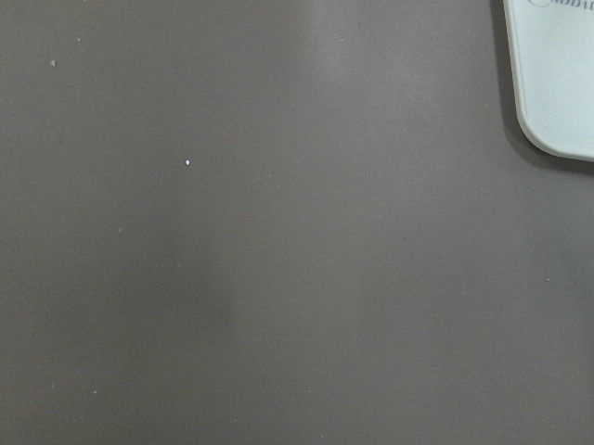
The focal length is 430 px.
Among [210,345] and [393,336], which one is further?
[393,336]

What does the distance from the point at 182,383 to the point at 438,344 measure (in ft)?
0.532

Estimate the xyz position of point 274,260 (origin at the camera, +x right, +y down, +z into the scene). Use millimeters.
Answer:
(-15, 23, 279)

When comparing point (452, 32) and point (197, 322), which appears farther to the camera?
point (452, 32)

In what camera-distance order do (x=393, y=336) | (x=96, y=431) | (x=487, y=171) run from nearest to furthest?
(x=96, y=431) → (x=393, y=336) → (x=487, y=171)

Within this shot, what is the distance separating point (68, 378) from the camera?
239mm

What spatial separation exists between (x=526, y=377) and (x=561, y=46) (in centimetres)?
28.2

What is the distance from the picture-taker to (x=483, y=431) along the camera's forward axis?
0.887 feet

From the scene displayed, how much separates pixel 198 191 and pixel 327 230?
0.089m

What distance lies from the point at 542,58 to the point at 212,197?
0.989ft

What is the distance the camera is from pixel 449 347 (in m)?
0.282

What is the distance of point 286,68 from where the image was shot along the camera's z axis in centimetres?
32.3

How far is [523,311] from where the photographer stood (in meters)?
0.300

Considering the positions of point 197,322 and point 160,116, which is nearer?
point 197,322

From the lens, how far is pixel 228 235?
0.913 feet

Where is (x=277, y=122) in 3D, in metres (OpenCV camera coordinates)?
(-0.015, -0.073, 0.308)

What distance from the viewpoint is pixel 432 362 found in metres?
0.277

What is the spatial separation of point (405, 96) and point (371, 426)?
0.776ft

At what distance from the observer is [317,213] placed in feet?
0.962

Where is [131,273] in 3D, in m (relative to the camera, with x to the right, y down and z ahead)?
(-0.100, 0.029, 0.261)

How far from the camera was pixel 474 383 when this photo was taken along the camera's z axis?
27.8 cm

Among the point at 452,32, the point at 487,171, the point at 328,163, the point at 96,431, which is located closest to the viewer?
the point at 96,431

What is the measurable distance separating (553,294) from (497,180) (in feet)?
0.300
